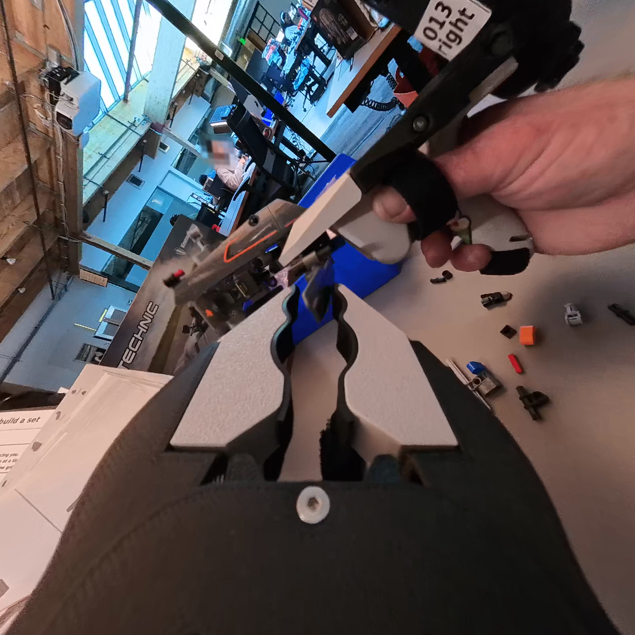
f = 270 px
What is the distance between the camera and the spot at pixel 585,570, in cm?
14.8 centimeters or so.
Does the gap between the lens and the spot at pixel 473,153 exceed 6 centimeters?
yes
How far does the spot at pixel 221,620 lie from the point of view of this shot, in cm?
Roughly 3.8 centimeters from the viewpoint.
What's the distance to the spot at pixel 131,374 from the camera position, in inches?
It's about 14.3 inches away.
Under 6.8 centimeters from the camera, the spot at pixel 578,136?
no
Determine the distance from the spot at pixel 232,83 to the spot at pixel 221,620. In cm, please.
It comes to 389.6 centimeters.
